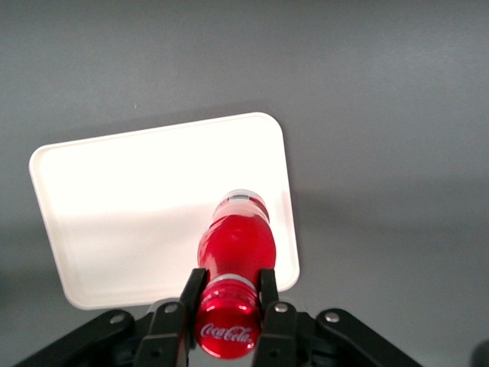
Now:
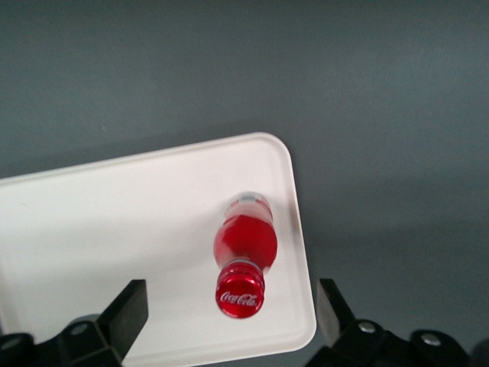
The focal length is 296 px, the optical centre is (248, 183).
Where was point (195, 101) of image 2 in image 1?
[207, 85]
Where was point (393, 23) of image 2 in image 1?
[369, 26]
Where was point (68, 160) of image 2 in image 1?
[106, 129]
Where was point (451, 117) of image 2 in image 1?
[415, 105]
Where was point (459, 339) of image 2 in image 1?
[414, 290]
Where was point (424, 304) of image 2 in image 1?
[387, 259]
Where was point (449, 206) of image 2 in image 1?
[411, 179]
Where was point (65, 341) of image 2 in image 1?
on the gripper
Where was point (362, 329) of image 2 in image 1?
on the gripper
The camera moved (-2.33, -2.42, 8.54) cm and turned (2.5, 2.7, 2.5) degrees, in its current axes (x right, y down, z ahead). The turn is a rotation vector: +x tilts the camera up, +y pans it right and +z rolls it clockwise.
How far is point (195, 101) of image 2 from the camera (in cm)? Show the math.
Match in image 1: (207, 85)
Lens distortion: small
Without the rotation = (207, 85) rotated by (-2.5, -2.7, -2.5) degrees = (189, 101)
Shift in x = 189 - 195 = -6 px, too small to triangulate
Depth ≈ 32.0 cm
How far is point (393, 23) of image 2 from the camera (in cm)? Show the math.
Match in image 1: (369, 26)
Lens distortion: small
Without the rotation = (369, 26) rotated by (-2.5, -2.7, -2.5) degrees = (344, 40)
Shift in x = 344 - 393 = -49 px
Pixels from centre = 344 - 248 = 96 px
Depth = (focal length * move right - pixels from centre * move ahead) / shift = (296 * (-2.33) - 96 * 8.54) / (-49) = (-689.68 - 819.84) / (-49) = -1509.52 / (-49) = 30.8 cm
